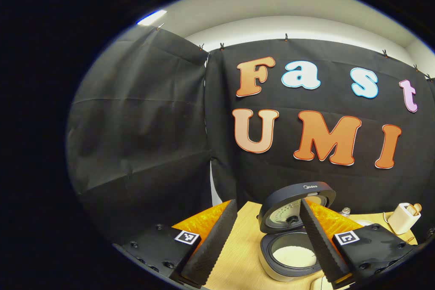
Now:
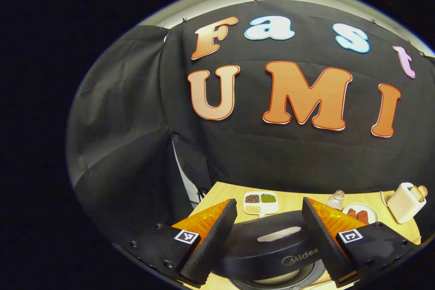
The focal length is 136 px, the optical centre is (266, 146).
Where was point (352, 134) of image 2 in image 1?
[359, 167]
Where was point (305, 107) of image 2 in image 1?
[325, 148]
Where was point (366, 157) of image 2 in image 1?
[370, 185]
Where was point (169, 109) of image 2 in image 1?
[212, 136]
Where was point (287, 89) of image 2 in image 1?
[313, 134]
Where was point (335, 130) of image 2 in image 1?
[346, 165]
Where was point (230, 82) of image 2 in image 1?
[270, 124]
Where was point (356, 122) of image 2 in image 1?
[362, 158]
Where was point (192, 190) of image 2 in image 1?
hidden
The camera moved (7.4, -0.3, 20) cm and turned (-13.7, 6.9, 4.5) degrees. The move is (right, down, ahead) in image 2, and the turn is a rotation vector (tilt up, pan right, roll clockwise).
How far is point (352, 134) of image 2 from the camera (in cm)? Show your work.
Same point in image 1: (359, 167)
Lens distortion: too large to triangulate
Depth by eye ≈ 53.9 cm
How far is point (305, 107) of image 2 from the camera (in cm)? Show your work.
Same point in image 1: (325, 148)
Lens distortion: too large to triangulate
Depth by eye ≈ 52.8 cm
